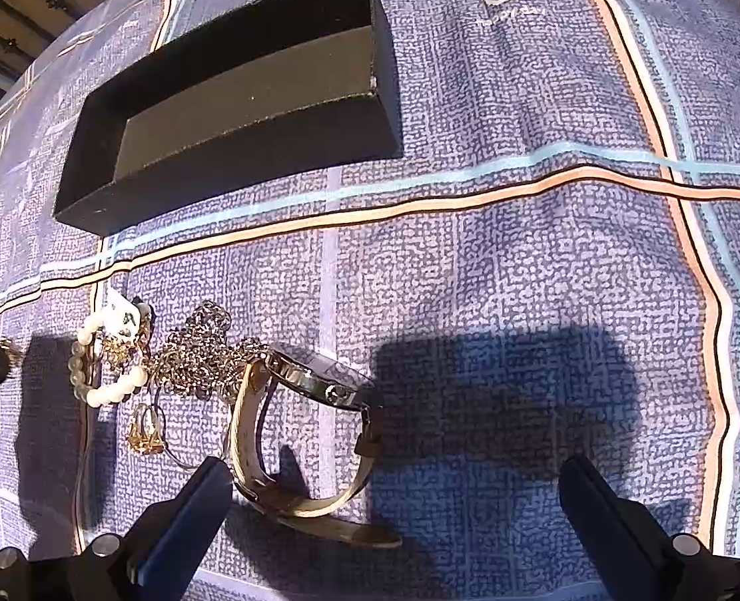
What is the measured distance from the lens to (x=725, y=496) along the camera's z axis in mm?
97

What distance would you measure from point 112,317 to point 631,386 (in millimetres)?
252

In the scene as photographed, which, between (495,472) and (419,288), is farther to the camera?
(419,288)

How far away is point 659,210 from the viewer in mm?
132

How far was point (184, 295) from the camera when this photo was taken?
7.77 inches

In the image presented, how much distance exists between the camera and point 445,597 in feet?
0.41

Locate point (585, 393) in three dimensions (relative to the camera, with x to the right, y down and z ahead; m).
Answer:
(0.075, 0.031, 0.126)

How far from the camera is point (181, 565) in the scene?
0.07m

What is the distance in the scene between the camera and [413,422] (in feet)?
0.48

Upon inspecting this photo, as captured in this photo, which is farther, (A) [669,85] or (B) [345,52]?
(B) [345,52]

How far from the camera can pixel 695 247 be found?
124 mm

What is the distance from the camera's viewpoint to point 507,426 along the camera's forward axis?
13.5cm

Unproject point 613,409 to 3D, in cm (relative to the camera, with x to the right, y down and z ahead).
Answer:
(8.4, 3.6, 12.0)

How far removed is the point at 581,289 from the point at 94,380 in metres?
0.26

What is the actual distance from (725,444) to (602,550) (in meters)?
0.08

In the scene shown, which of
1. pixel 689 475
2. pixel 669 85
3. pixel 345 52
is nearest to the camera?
pixel 689 475

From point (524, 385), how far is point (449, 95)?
0.14 metres

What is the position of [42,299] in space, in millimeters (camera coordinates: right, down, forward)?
(-238, -9, 227)

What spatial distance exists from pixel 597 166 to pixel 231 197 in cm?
17.5

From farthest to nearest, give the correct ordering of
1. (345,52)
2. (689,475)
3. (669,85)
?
1. (345,52)
2. (669,85)
3. (689,475)

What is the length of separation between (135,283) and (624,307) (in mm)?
242

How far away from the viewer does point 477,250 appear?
156 millimetres

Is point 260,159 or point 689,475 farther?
point 260,159
